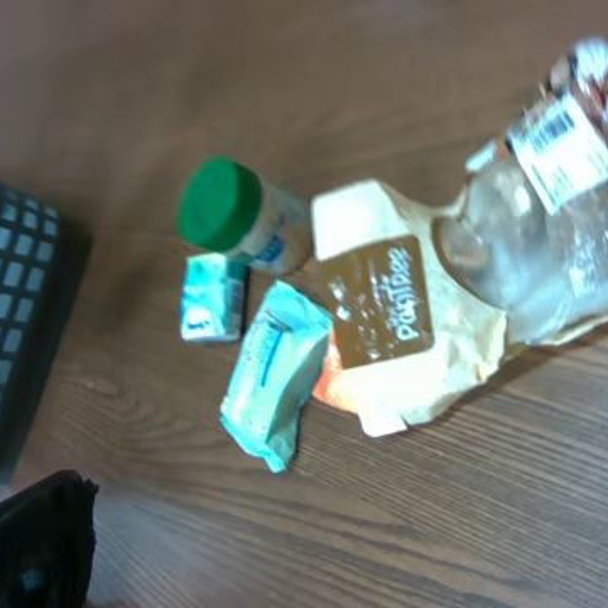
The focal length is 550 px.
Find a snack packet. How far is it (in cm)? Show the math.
Location: (277, 369)
Opposite edges: (249, 452), (303, 296)
Apparent size = √((303 − 249)² + (452 − 296)²) = 165 px
Actual size ≈ 11.8 cm
Depth = focal length × actual size ÷ apparent size = 550 × 11.8 ÷ 165 = 39.3 cm
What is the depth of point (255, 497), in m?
0.400
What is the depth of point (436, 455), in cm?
32.3
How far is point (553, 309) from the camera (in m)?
0.267
